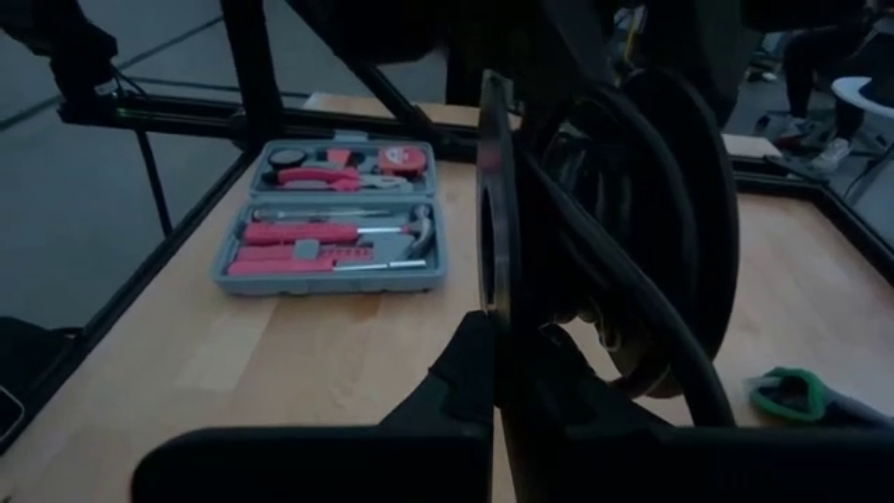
Which side of the black labelled disc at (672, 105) are the gripper jaws on in the image, right or left?
left
Tell me: which way should the gripper move sideways to line up with the tool case at (337, 229), left or right?
left
The tool case at (337, 229) is fixed in place. Closer to the camera or farther from it: which way does the black labelled disc have to go to reach it?
farther
